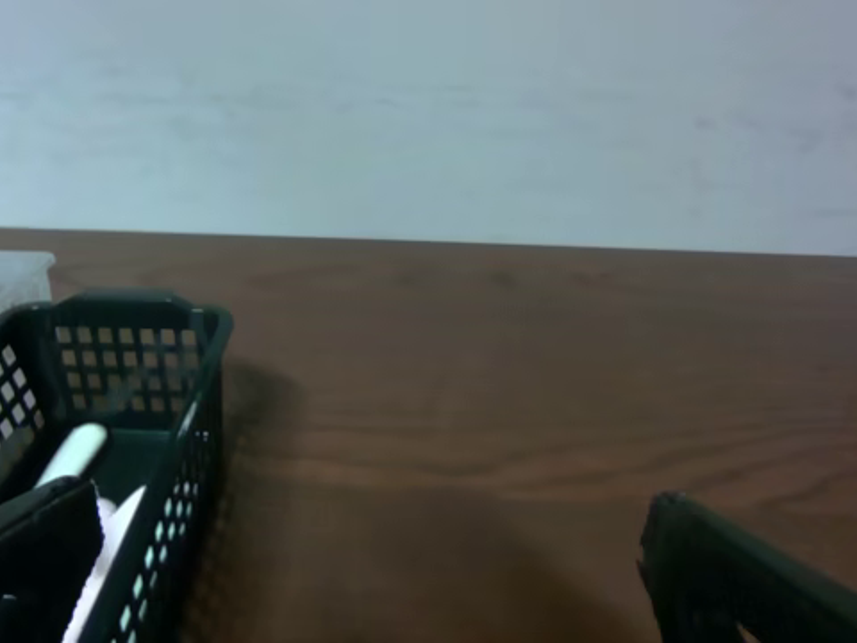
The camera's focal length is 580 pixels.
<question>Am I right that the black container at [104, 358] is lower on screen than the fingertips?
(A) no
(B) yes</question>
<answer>(A)</answer>
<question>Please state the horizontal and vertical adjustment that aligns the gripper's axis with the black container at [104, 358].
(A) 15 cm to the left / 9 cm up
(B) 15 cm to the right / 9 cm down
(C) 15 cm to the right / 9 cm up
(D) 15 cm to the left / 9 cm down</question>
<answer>(D)</answer>
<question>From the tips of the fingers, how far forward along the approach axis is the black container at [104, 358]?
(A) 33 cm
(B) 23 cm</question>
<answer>(B)</answer>
